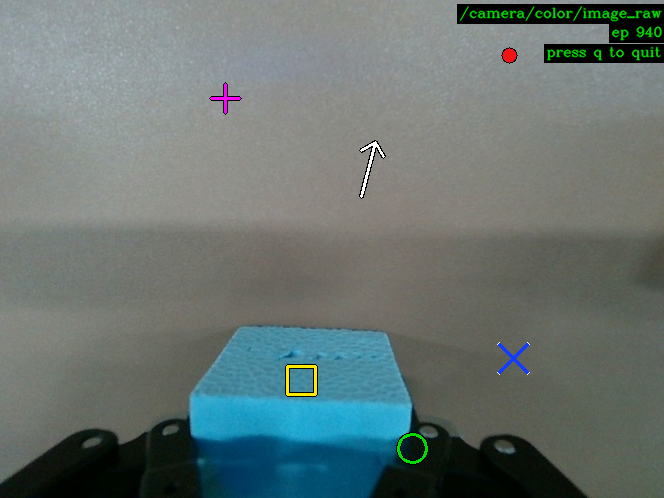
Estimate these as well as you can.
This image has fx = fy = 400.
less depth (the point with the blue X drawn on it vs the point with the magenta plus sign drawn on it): the point with the magenta plus sign drawn on it
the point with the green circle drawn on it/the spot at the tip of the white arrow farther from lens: the spot at the tip of the white arrow
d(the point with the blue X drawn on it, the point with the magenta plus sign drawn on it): 0.149 m
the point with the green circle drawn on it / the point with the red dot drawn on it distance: 0.131 m
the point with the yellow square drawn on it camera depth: 0.118 m
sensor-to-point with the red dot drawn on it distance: 0.138 m
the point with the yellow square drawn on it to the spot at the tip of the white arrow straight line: 0.085 m
